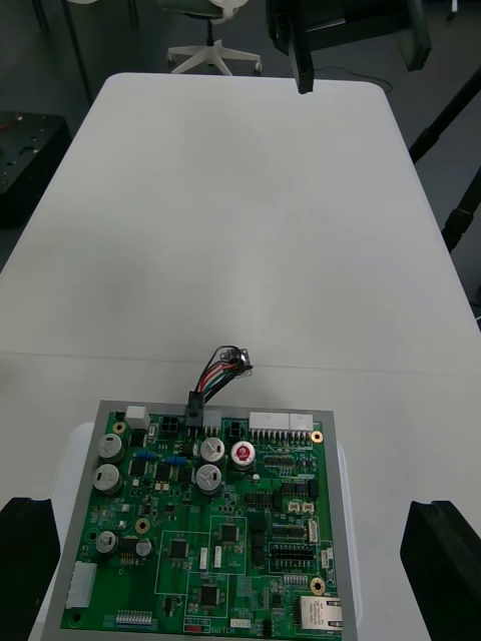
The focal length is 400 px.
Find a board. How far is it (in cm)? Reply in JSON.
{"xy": [266, 548], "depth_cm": 26.6}
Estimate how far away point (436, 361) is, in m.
0.542
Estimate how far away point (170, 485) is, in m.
0.290
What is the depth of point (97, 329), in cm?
56.5
